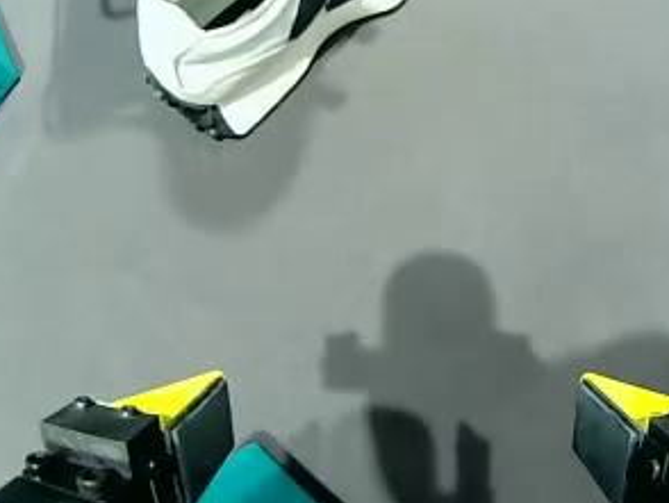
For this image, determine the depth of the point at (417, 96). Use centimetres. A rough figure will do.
33cm

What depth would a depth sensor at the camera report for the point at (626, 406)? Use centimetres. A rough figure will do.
8cm

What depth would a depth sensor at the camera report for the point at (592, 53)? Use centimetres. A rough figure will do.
32cm

